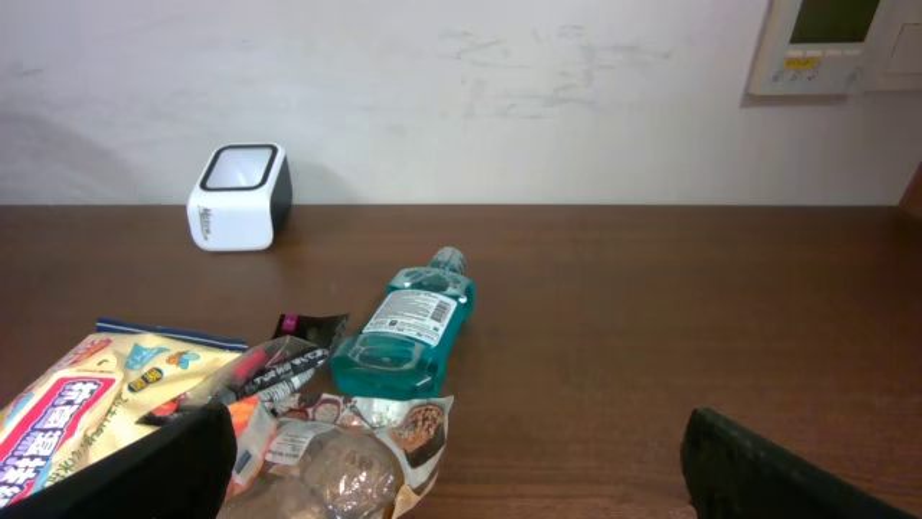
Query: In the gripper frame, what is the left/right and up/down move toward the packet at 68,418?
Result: left 22.3 cm and down 12.2 cm
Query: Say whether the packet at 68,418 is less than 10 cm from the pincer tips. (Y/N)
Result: N
